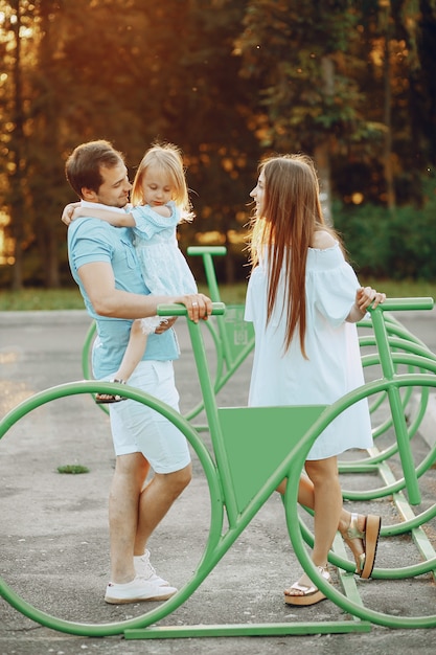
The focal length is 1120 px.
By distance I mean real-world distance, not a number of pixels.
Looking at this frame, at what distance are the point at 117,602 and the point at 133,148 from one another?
22.5 m

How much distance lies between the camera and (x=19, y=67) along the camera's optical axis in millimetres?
24188

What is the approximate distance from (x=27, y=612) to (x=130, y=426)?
0.73m

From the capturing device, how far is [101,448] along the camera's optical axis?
7.07m

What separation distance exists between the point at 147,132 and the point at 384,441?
21.4m

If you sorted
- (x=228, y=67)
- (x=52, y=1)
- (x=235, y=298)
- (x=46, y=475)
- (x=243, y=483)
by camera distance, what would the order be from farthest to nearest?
(x=228, y=67), (x=52, y=1), (x=235, y=298), (x=46, y=475), (x=243, y=483)

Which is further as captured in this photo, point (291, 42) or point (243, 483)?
point (291, 42)

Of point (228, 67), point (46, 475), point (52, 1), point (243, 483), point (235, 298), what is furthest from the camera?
point (228, 67)

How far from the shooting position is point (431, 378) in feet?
12.4

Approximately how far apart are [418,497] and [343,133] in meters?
17.0

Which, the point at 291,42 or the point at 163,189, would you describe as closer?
the point at 163,189

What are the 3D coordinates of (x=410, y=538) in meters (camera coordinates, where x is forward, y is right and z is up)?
(5.02, 0.86, -0.94)

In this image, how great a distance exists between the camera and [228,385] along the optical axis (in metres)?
9.70

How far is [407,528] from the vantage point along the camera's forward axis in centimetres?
487

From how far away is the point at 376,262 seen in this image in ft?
67.4

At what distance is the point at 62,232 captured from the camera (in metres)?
27.3

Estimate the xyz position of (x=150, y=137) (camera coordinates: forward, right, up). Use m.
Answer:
(27.69, -1.67, 4.68)

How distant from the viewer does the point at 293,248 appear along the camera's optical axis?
399 cm

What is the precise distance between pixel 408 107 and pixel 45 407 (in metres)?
20.7

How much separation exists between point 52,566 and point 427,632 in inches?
64.1

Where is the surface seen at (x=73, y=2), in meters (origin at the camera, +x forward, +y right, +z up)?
(23.78, -3.05, 6.87)

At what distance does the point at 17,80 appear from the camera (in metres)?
24.2

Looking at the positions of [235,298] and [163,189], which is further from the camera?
[235,298]
